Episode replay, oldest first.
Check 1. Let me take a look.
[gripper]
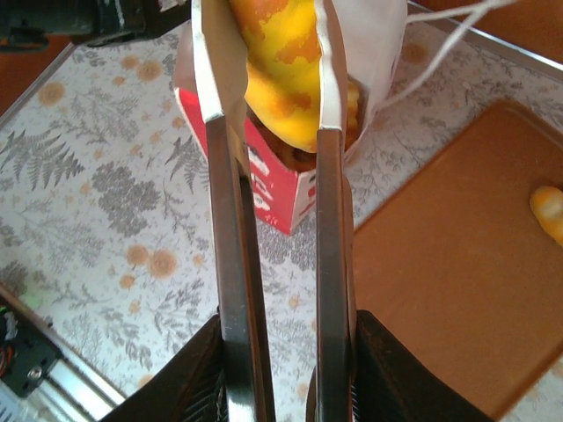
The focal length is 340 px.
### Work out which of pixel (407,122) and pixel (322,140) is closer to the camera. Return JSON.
{"estimate": "pixel (322,140)"}

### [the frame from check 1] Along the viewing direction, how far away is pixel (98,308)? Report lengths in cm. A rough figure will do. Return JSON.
{"estimate_cm": 47}

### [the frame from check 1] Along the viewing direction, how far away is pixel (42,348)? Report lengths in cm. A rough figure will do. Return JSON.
{"estimate_cm": 45}

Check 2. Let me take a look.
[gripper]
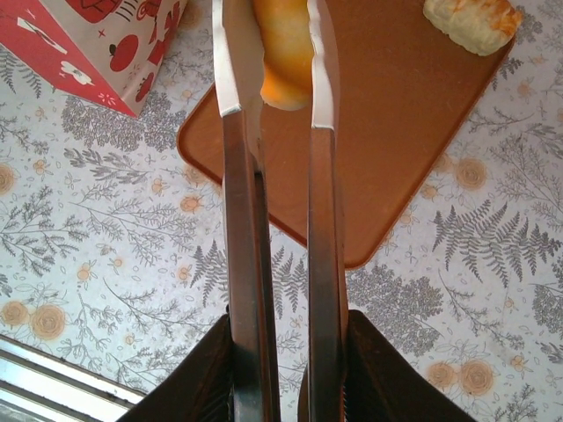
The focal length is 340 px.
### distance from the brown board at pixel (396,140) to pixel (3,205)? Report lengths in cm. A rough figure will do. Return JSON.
{"estimate_cm": 47}

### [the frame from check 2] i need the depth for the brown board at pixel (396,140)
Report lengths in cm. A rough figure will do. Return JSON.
{"estimate_cm": 41}

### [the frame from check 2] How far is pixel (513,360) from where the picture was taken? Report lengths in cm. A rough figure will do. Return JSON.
{"estimate_cm": 39}

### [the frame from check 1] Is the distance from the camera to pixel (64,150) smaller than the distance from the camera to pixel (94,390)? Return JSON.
{"estimate": false}

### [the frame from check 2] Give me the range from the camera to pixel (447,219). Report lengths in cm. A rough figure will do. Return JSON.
{"estimate_cm": 41}

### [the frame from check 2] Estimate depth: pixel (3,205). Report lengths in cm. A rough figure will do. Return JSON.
{"estimate_cm": 40}

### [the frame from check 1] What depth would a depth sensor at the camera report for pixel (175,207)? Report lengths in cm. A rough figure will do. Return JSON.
{"estimate_cm": 50}

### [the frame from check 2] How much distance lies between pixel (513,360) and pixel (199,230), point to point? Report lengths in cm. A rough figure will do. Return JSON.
{"estimate_cm": 39}

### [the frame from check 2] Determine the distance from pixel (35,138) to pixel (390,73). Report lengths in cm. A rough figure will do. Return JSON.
{"estimate_cm": 44}

